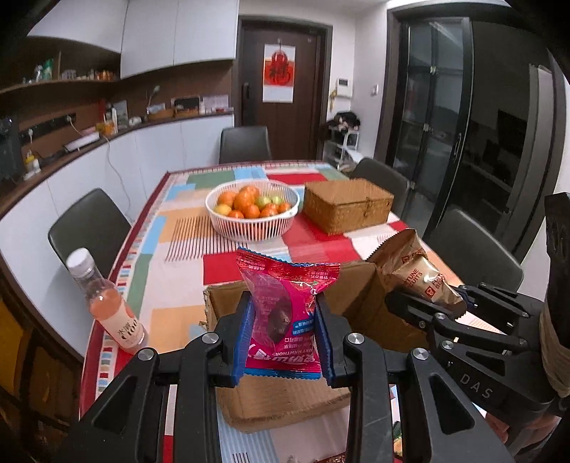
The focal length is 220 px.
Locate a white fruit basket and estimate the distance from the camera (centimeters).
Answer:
(253, 210), 51.7 centimeters

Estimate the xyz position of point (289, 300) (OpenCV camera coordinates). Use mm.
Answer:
(3, 27, 99)

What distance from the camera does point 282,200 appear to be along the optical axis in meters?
0.651

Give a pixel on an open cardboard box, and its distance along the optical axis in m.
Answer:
[285, 402], 0.243 m

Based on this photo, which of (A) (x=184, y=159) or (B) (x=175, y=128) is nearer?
(B) (x=175, y=128)

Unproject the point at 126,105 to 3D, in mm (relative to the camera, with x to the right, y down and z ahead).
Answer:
(-1496, -1309, 1391)

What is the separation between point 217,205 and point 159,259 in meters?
0.228

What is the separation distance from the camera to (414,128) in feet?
4.439

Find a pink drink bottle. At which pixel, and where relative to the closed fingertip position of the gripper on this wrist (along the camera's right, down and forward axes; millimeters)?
[107, 306], offset (-240, 54, 90)

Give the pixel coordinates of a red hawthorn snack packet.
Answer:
[283, 313]

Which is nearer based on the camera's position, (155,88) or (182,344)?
(182,344)

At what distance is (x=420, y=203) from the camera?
1511 mm

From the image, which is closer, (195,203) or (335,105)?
(195,203)

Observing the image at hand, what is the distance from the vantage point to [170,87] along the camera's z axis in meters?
1.451

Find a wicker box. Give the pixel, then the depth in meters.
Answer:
[347, 205], 0.539 meters

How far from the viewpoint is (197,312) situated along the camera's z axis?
1.192 ft

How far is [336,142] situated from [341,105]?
0.470 metres

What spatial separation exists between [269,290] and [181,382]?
61mm

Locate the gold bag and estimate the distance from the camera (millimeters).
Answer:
(410,271), 124 millimeters

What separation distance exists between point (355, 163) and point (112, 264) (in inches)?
79.55

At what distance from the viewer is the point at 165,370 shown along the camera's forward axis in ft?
0.194

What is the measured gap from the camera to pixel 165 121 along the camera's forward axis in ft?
4.720

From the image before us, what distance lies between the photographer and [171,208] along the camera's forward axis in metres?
0.671
